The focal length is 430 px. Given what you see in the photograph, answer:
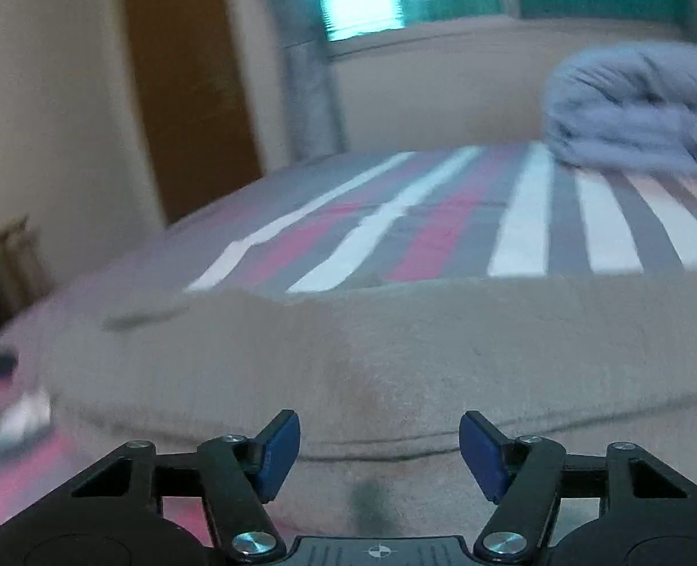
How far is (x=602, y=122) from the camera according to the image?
648 mm

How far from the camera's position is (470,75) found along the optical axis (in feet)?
4.557

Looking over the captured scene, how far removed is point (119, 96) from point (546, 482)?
7.280 feet

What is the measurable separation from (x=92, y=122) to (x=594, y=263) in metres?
2.061

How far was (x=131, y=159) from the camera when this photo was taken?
181.9 centimetres

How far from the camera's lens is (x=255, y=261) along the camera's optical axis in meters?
0.522

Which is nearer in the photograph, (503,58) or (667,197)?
(667,197)

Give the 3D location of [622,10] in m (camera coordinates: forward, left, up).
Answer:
(1.099, -0.969, 1.052)

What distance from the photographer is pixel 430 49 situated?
1412 millimetres

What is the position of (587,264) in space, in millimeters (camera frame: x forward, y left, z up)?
(332, -207, 20)

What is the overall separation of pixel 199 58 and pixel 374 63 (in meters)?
0.774

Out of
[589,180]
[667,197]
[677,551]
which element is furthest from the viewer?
[589,180]

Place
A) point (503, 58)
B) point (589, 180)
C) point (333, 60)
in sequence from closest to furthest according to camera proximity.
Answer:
1. point (589, 180)
2. point (503, 58)
3. point (333, 60)

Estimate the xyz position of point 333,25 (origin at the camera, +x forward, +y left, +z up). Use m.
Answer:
(1.602, 0.085, 1.112)

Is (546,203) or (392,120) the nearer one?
(546,203)

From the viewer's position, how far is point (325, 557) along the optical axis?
2.05 inches

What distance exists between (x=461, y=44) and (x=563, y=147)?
898 mm

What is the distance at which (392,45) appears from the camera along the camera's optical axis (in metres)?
1.456

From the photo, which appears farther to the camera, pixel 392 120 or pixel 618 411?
pixel 392 120

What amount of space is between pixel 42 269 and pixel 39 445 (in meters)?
1.682

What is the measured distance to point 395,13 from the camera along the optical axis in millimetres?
1490

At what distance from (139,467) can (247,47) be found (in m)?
1.848

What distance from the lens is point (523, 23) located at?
1.239 meters
